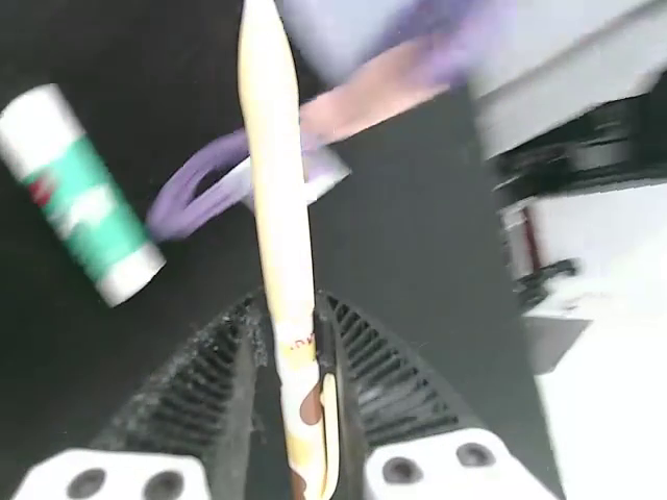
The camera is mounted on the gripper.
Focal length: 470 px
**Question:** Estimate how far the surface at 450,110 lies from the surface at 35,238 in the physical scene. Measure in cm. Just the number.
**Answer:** 31.9

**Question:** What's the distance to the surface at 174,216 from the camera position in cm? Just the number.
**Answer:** 22.3

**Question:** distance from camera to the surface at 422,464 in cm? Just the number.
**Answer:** 7.6

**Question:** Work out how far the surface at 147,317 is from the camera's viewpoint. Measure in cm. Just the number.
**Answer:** 22.7

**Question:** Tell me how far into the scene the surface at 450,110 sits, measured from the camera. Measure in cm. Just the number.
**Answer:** 39.8

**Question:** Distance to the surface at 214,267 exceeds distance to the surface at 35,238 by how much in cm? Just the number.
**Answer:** 4.9

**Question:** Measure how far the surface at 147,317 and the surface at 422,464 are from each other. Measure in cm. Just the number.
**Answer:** 18.2

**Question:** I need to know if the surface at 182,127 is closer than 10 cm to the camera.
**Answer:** no

